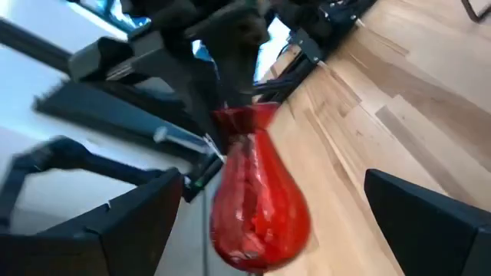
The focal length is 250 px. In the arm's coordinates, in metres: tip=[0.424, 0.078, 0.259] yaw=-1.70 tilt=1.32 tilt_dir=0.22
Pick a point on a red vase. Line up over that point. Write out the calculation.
Red vase: at (259, 223)
Spot straight below the gripper: below the image
Offset right in the image ≈ -0.040 m
Offset up in the image ≈ 0.003 m
Image right, in the arm's axes = (cos(yaw), sin(yaw)) = (cos(-1.70), sin(-1.70)) = (-0.129, -0.992)
Image up, in the arm's axes = (-sin(yaw), cos(yaw)) = (0.992, -0.129)
Move = offset right · image right + offset up · image up = -0.040 · (-0.129, -0.992) + 0.003 · (0.992, -0.129) = (0.008, 0.039) m
New position = tip + move = (0.424, 0.078) + (0.008, 0.039) = (0.432, 0.117) m
Distance to move = √(0.008² + 0.039²) = 0.040 m
Lined up before the move (within 0.02 m)? 0.040 ≥ 0.02, so no
